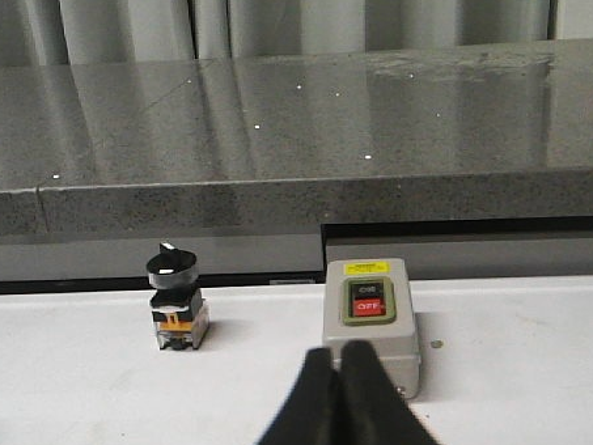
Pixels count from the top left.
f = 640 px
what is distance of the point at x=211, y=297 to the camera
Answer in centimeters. About 54.0 centimeters.
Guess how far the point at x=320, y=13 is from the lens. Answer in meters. Close to 1.103 meters.
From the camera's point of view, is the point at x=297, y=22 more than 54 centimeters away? Yes
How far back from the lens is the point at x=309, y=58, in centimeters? I'd estimate 104.7 centimeters.
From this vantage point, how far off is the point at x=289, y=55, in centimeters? It's about 113.8 centimeters away.
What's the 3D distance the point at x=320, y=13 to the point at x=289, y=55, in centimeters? 8.9 centimeters or so.
